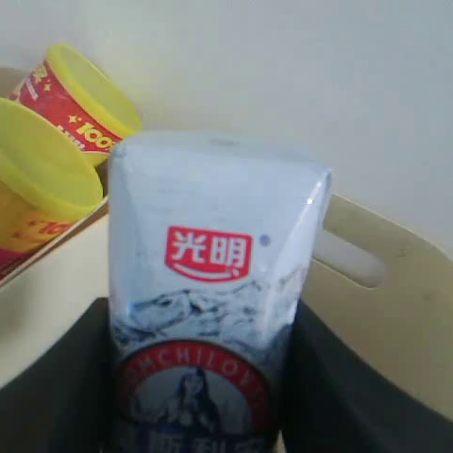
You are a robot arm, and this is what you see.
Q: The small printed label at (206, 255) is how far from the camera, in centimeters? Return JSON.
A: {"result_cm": 8.9}
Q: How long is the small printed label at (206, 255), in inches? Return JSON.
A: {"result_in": 0.6}
